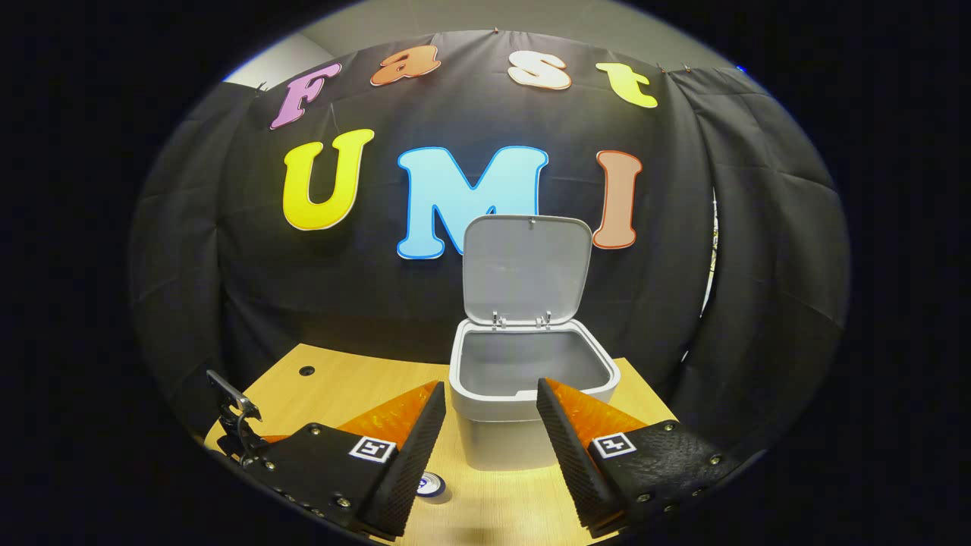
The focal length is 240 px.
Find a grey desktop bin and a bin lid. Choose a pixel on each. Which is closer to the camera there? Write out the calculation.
Grey desktop bin: pixel (520, 343), depth ≈ 40.0 cm
Bin lid: pixel (527, 251), depth ≈ 33.8 cm
Depths: 33.8 < 40.0
Answer: bin lid
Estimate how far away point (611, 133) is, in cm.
46.7
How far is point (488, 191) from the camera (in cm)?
50.7
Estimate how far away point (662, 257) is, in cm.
57.2
